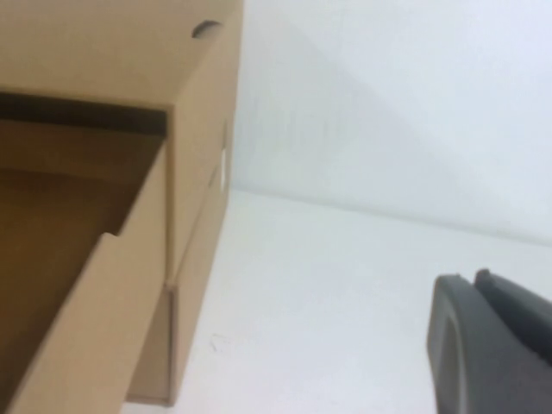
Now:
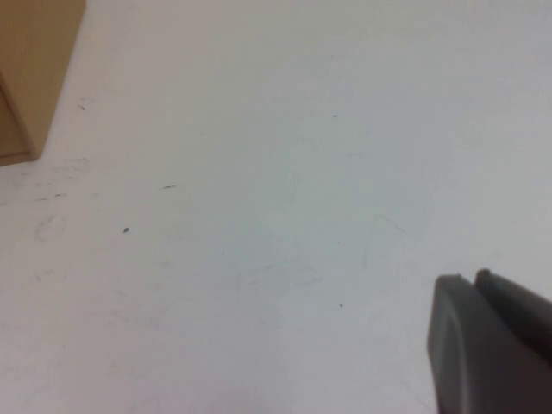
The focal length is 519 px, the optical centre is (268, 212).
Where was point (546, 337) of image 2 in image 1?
on the gripper
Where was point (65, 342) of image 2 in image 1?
out of view
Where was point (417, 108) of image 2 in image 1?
out of view
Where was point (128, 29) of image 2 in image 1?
[267, 251]
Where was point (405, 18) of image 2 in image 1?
hidden
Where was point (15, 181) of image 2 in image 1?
out of view
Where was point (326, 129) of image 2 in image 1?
out of view
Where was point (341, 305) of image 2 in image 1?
out of view
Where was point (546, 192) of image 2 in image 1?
out of view
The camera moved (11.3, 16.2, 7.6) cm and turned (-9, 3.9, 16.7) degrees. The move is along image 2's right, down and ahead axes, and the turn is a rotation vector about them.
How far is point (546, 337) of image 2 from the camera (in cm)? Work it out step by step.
In image 1: it moves with the camera, so can't triangulate
Depth ≈ 8.7 cm
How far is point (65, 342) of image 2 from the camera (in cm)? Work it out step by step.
In image 1: out of view, so can't triangulate
Depth ≈ 28.3 cm
